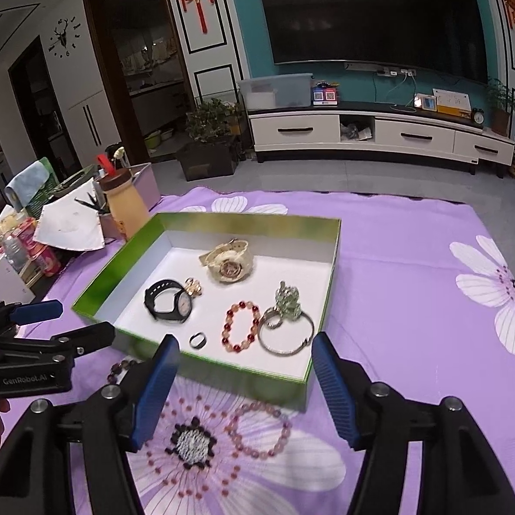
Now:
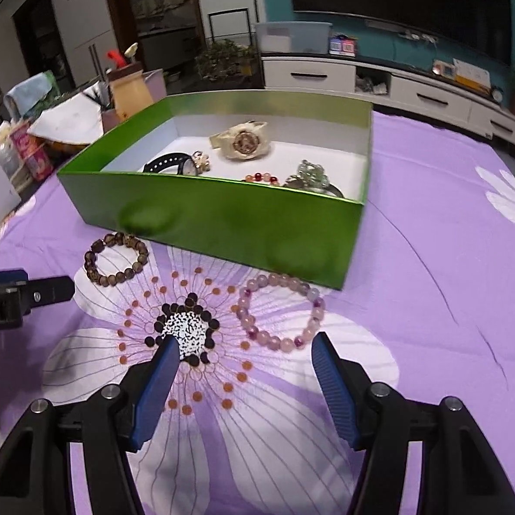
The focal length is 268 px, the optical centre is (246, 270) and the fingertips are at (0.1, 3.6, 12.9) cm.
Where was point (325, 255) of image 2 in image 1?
[292, 387]
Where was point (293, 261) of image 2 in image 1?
[268, 392]
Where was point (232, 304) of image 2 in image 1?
[225, 425]
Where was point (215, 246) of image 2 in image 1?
[210, 378]
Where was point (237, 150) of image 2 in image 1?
[223, 275]
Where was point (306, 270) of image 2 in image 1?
[278, 398]
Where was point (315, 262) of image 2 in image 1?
[285, 393]
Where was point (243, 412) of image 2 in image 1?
[236, 497]
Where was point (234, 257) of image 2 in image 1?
[225, 387]
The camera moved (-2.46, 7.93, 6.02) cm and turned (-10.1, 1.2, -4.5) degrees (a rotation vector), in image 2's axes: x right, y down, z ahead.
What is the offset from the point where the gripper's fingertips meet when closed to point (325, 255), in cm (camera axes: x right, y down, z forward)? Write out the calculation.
Same point in image 1: (292, 387)
Lens distortion: too large to triangulate
Depth by eye ≈ 15.5 cm
Right of the camera = (x − centre x) × depth ÷ focal length = (325 − 246) × 15.5 ÷ 268 = 4.6 cm
Down from the camera = (y − centre y) × depth ÷ focal length = (255 − 270) × 15.5 ÷ 268 = -0.9 cm
Offset = (right, down, depth) − fingertips = (4.6, -0.9, 15.5) − (0.1, 3.6, 12.9) = (4.5, -4.5, 2.6) cm
Would the fingertips close on that exact spot? no
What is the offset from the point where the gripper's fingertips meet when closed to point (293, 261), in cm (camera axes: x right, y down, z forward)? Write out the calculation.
Same point in image 1: (268, 392)
Lens distortion: too large to triangulate
Depth by eye ≈ 17.2 cm
Right of the camera = (x − centre x) × depth ÷ focal length = (293 − 246) × 17.2 ÷ 268 = 3.0 cm
Down from the camera = (y − centre y) × depth ÷ focal length = (261 − 270) × 17.2 ÷ 268 = -0.6 cm
Offset = (right, down, depth) − fingertips = (3.0, -0.6, 17.2) − (0.1, 3.6, 12.9) = (2.9, -4.2, 4.3) cm
Would the fingertips close on that exact spot? no
